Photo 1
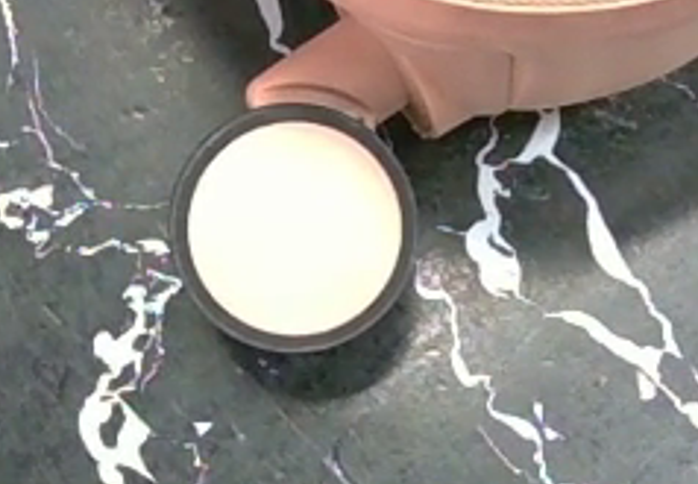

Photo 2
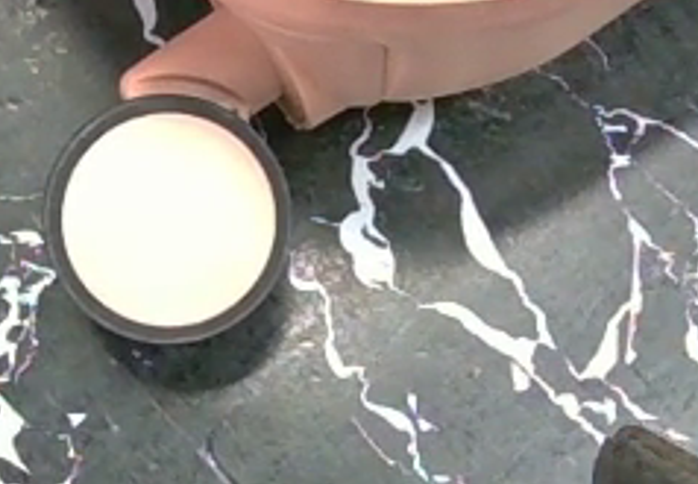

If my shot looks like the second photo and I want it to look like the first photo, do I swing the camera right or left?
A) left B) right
A)
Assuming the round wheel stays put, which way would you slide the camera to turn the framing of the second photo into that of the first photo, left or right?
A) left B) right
A)
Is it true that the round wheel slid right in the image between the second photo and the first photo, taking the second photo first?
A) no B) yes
B)
